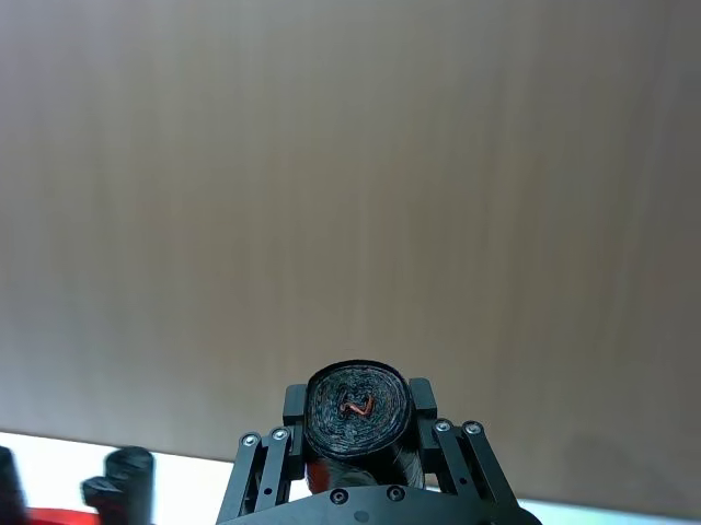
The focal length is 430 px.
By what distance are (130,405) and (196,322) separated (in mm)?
169

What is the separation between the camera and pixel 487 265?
440 mm

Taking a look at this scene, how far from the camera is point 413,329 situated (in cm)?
47.5

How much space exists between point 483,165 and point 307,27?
20.9cm

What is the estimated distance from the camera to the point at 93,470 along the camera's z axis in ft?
1.826

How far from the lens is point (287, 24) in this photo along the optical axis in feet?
1.304

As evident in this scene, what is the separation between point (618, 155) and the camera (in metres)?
0.388

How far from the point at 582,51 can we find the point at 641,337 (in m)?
0.285

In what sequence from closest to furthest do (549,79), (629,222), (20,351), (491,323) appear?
(549,79) → (629,222) → (491,323) → (20,351)

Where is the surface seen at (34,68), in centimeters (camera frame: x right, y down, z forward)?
(-33.2, -20.6, 45.1)

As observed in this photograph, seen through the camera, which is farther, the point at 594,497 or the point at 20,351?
the point at 20,351

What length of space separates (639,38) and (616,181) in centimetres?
11.8

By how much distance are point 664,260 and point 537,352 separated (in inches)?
5.90

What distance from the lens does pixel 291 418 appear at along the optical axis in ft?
0.471

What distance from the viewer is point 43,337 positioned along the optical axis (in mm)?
556

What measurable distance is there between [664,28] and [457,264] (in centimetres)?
26.1

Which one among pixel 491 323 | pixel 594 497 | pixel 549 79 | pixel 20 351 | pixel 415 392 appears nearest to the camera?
pixel 415 392

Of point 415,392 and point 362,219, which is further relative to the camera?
point 362,219

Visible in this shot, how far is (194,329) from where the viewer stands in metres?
0.518

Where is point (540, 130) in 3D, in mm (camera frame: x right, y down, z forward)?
(175, -121, 392)

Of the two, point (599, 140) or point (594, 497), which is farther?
point (594, 497)

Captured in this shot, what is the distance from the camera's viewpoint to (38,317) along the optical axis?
548mm

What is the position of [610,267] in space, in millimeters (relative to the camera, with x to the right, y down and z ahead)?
(257, 4, 421)
